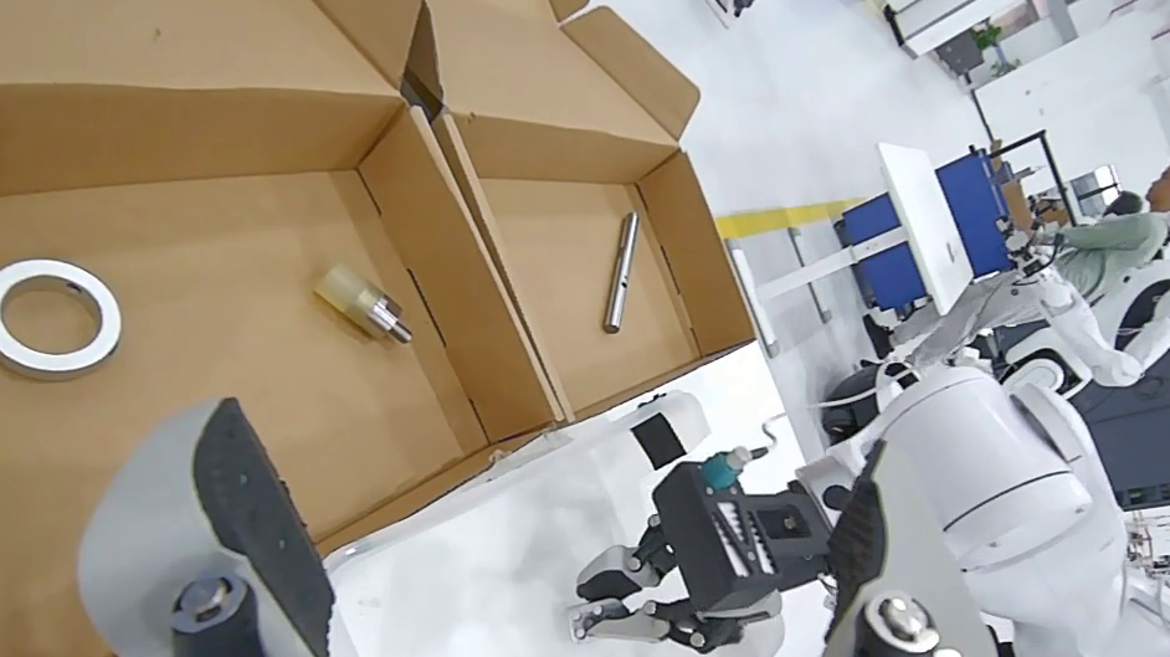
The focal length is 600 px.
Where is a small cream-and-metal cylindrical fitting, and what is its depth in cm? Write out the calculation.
Position in the image: (358, 298)
Opposite edges: (325, 274), (411, 339)
Size in the image = √((411 − 325)² + (339 − 274)²) = 108 px
Real size ≈ 6.1 cm
Distance = focal length × real size / size in the image = 600 × 6.1 / 108 = 33.9 cm
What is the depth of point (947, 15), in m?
4.400
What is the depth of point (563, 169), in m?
0.509
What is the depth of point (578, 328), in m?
0.499
